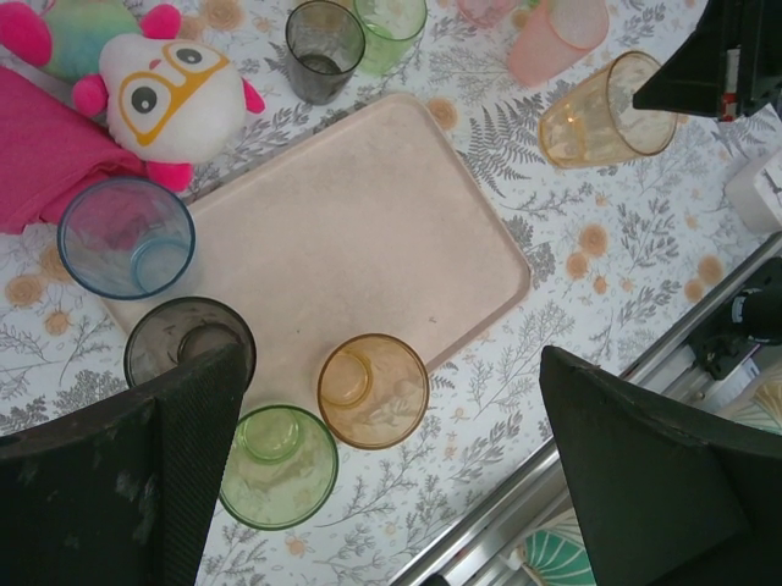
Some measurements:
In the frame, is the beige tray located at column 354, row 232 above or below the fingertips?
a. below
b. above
b
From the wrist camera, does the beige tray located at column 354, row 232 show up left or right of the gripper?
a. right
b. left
b
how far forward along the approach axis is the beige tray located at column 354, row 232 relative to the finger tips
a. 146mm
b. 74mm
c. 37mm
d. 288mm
d
